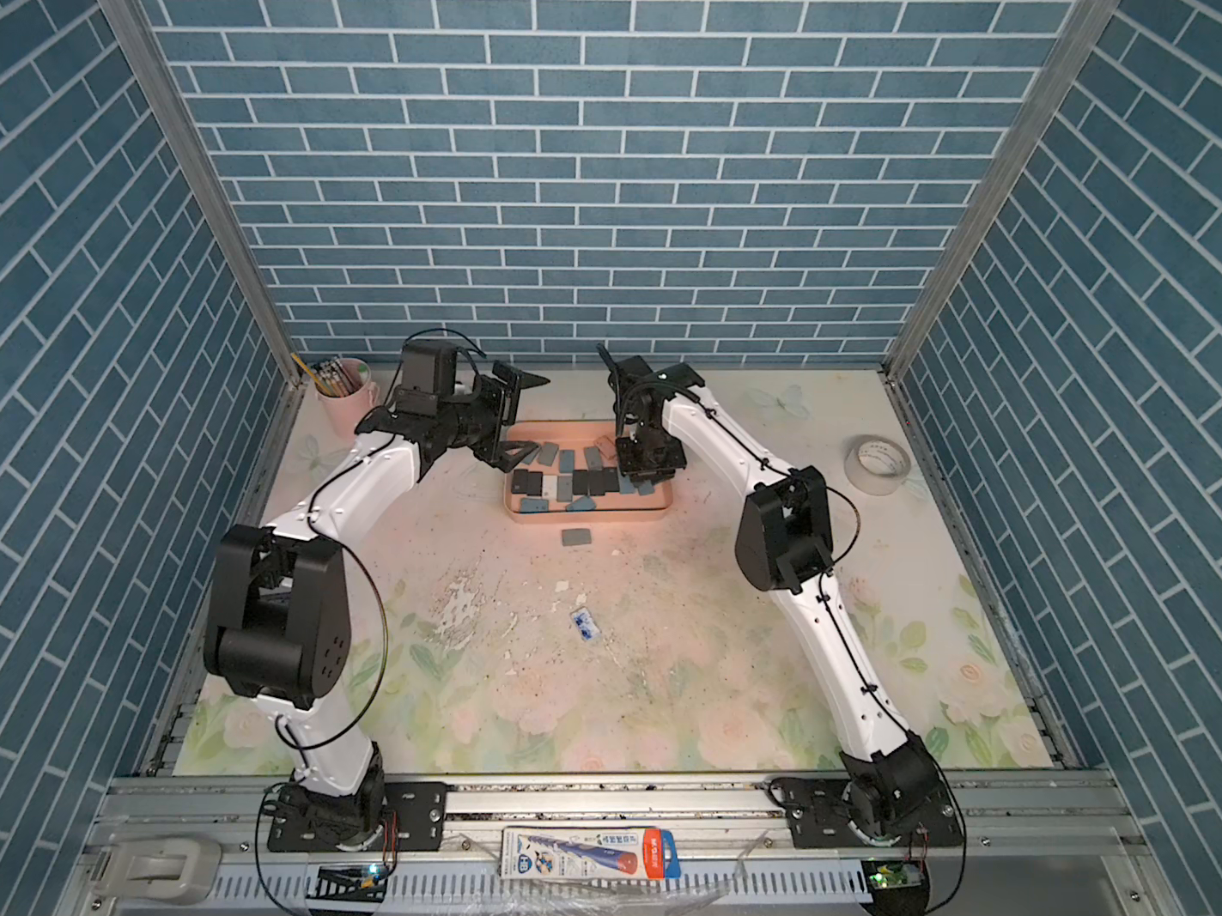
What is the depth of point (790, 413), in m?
1.175
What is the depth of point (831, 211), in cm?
101.3
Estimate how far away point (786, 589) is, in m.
0.693
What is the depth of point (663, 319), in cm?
119.3
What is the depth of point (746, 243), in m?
1.064
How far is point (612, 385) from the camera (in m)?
0.922
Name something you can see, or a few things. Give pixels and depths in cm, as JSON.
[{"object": "tape roll", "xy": [877, 466], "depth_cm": 109.6}]
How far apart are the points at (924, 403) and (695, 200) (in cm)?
59.8
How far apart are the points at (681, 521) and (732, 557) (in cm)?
28.2
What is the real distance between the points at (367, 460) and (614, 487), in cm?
53.0
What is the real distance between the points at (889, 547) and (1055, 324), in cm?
39.3
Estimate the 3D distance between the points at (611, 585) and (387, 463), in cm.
46.0
